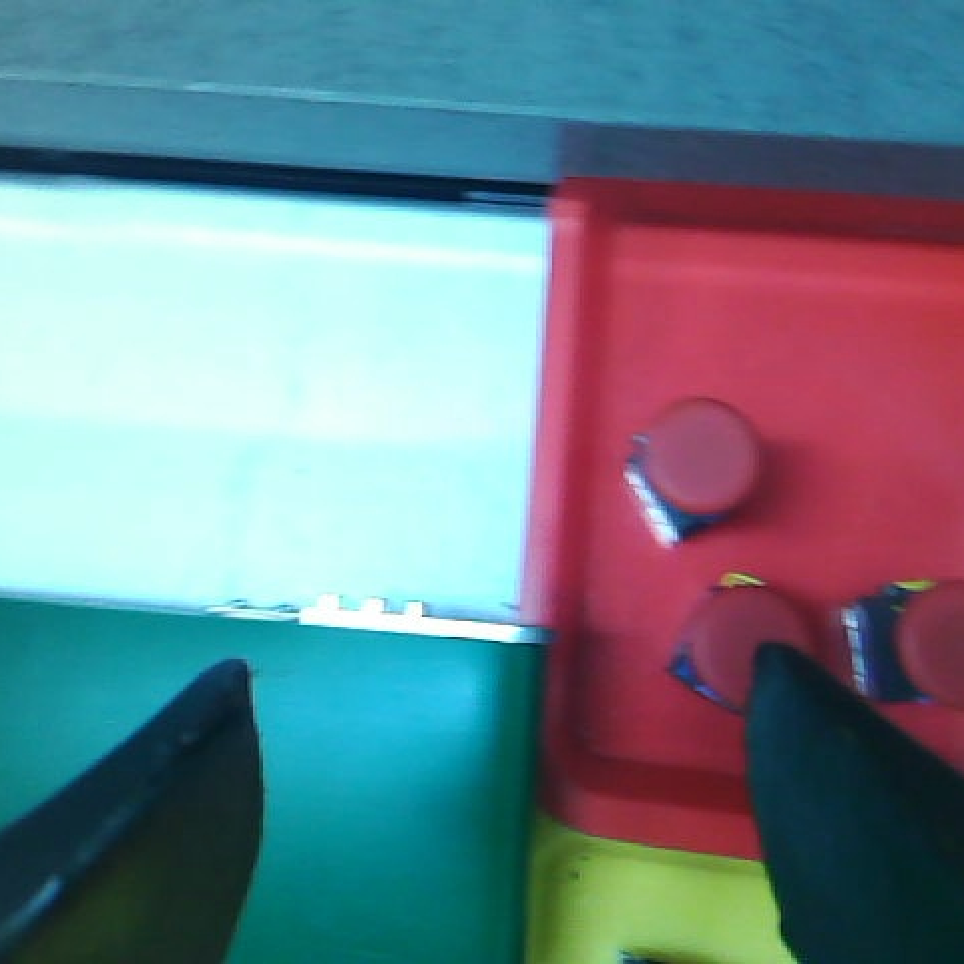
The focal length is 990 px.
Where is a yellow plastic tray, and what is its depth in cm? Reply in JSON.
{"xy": [609, 898], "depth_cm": 36.3}
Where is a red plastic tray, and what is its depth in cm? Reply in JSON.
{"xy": [934, 366], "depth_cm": 38.7}
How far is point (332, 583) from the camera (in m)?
0.395
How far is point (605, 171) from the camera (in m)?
0.353
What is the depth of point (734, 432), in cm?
31.3
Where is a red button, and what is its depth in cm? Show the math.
Location: (960, 637)
Edges: (961, 583), (961, 707)
Size in the image = 707 - 583 = 124 px
True size ≈ 3.7 cm
Distance = focal length · true size / size in the image = 990 · 3.7 / 124 = 29.5 cm
